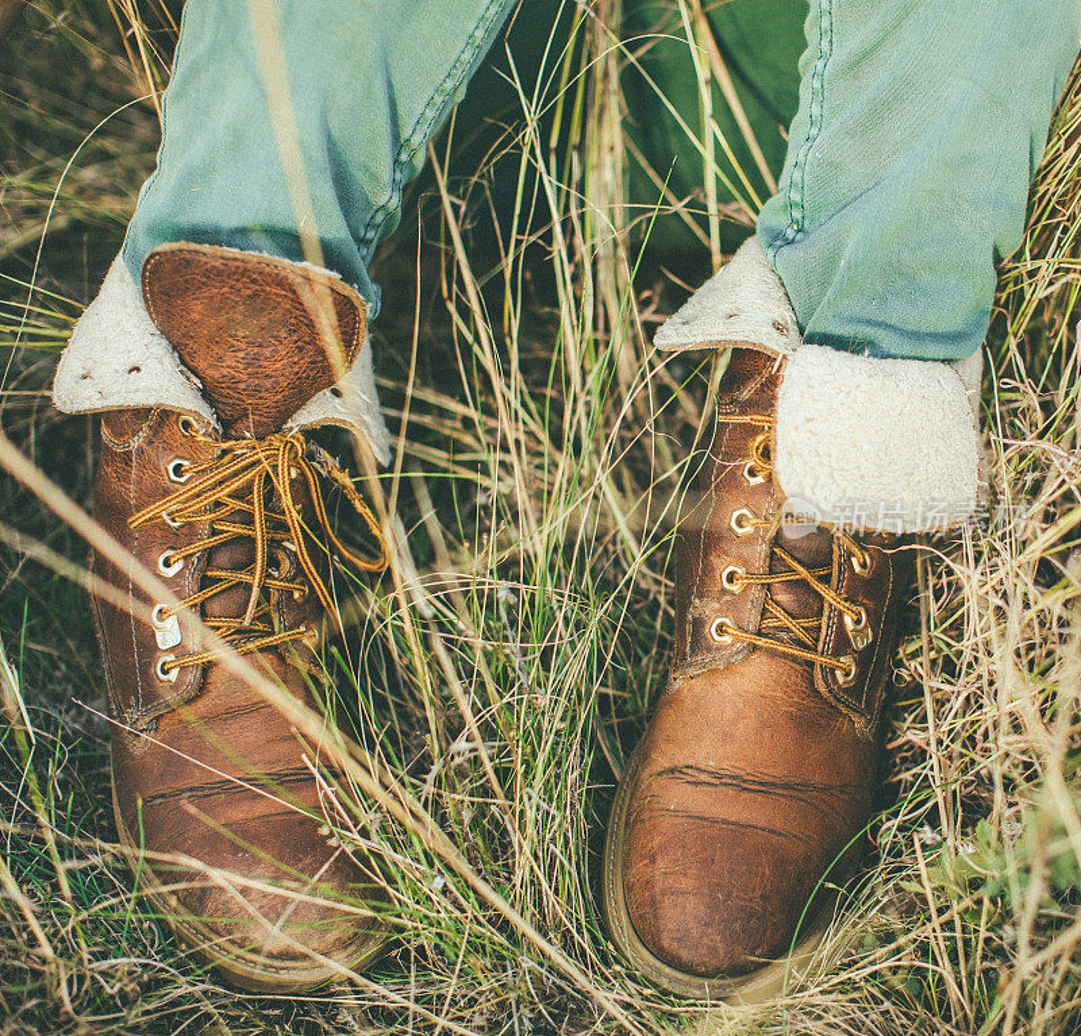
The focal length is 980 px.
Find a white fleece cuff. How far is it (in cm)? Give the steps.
Pixel: (161, 380)
Edges: (69, 345), (380, 415)
Size in pixels = √((380 - 69)² + (415 - 345)²) = 319 px
Physical size ≈ 12.1 cm
Distance = focal length × physical size / size in pixels = 980 × 12.1 / 319 = 37.2 cm
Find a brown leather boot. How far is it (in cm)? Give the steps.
Pixel: (254, 607)
Edges: (222, 250), (243, 985)
Size in pixels = √((243 - 222)² + (985 - 250)²) = 735 px
Physical size ≈ 29.4 cm
Distance = focal length × physical size / size in pixels = 980 × 29.4 / 735 = 39.2 cm
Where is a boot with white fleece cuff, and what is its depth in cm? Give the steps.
Pixel: (776, 639)
Edges: (706, 996), (835, 353)
Size in pixels = √((835 - 706)² + (996 - 353)²) = 656 px
Physical size ≈ 26.1 cm
Distance = focal length × physical size / size in pixels = 980 × 26.1 / 656 = 39.0 cm
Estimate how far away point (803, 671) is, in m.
0.40
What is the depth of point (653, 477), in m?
0.50
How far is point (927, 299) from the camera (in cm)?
35.7
